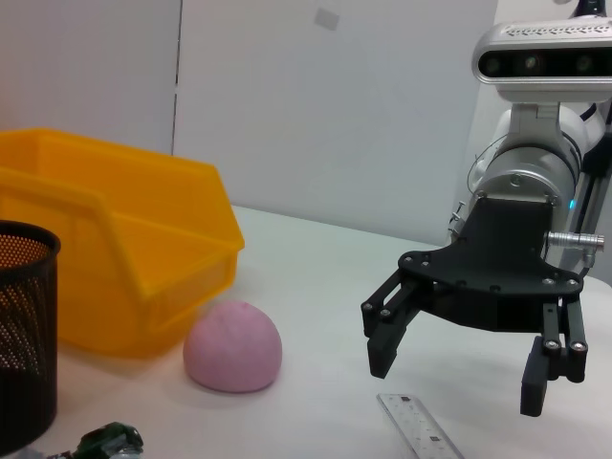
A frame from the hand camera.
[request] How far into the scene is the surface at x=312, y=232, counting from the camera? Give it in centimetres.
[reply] 76.3 centimeters
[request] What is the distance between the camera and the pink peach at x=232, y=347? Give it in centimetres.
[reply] 37.8 centimeters
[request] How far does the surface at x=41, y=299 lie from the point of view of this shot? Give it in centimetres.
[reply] 30.1 centimeters
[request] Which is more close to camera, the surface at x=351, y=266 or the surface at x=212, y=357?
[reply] the surface at x=212, y=357
